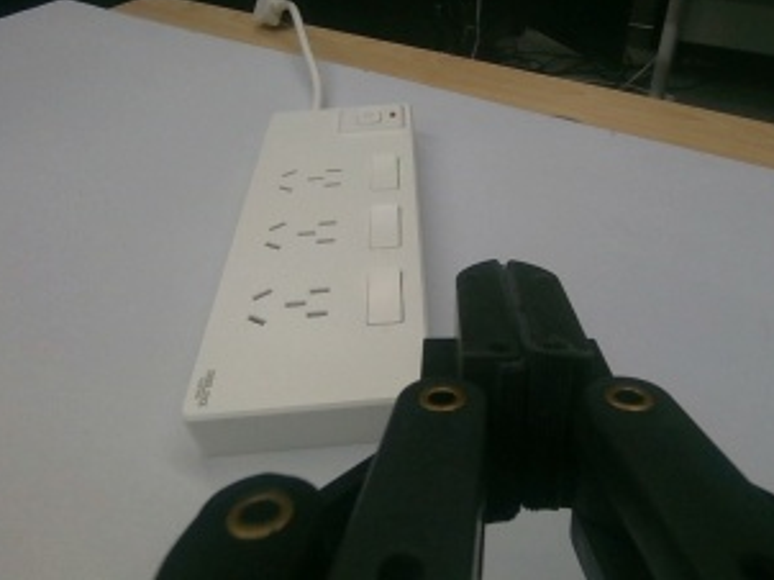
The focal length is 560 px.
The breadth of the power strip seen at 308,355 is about 8.4 cm.
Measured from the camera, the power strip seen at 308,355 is 20.5 cm away.
